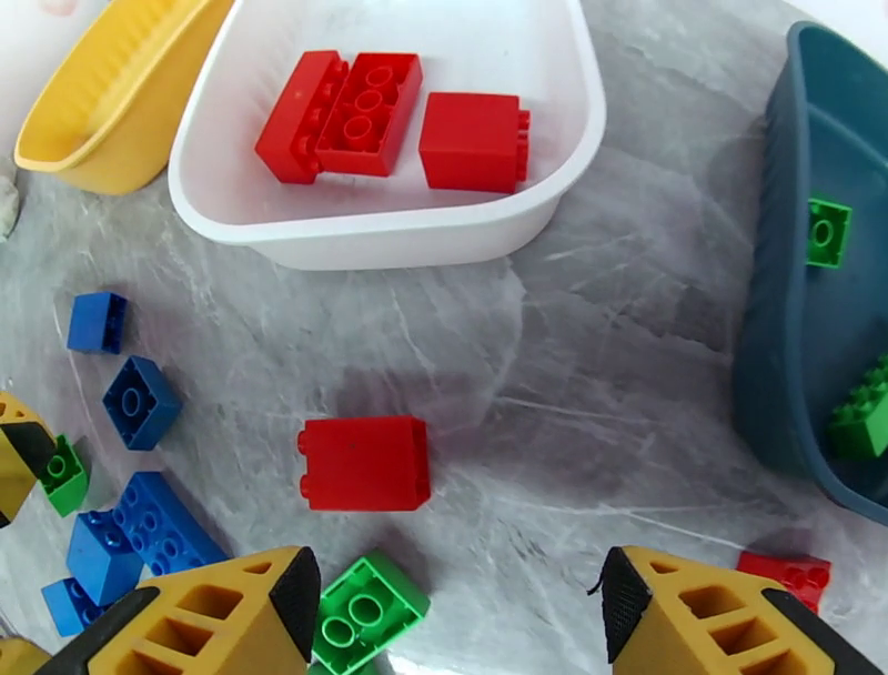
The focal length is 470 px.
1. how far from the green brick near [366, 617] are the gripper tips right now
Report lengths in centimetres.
8.7 centimetres
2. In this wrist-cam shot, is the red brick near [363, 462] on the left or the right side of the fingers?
left
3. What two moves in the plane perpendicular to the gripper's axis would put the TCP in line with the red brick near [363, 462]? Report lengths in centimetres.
3.3 centimetres left, 2.0 centimetres down
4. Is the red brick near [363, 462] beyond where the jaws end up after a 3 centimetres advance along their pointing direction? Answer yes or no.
yes
